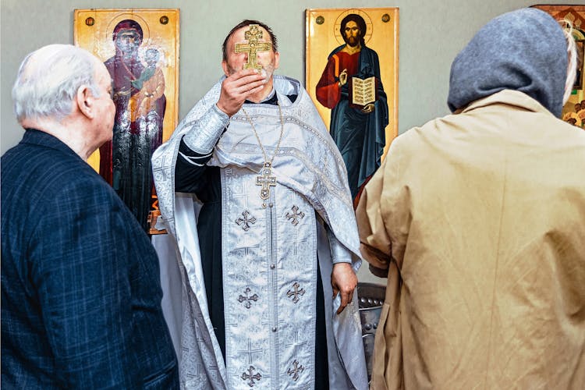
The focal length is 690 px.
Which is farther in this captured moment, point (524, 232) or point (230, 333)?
point (230, 333)

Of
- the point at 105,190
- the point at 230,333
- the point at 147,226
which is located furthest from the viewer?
the point at 147,226

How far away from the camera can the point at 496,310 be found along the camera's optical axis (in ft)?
5.46

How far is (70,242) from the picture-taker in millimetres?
1458

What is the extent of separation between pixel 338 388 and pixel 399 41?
2.09 m

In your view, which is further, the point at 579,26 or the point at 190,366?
the point at 579,26

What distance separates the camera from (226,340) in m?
2.77

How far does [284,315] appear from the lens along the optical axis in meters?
2.78

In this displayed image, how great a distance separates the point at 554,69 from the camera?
1.70m

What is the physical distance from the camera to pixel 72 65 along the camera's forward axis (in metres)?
1.60

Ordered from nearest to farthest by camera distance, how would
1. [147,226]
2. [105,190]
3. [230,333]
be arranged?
[105,190]
[230,333]
[147,226]

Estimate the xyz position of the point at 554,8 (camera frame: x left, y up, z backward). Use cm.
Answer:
(-151, 108, -399)

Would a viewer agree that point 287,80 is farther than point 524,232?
Yes

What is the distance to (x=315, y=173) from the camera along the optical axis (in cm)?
287

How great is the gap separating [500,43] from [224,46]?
1543 mm

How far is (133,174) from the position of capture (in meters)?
3.95

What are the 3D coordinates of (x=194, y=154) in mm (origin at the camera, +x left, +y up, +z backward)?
(373, 156, -2633)

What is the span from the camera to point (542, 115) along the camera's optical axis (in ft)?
5.36

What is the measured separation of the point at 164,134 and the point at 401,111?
4.54ft

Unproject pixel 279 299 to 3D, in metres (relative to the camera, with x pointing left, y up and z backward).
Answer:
(0.05, -0.42, -2.78)

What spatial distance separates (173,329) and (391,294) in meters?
1.63

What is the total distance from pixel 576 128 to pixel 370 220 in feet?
1.83

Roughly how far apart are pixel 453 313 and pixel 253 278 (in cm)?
120
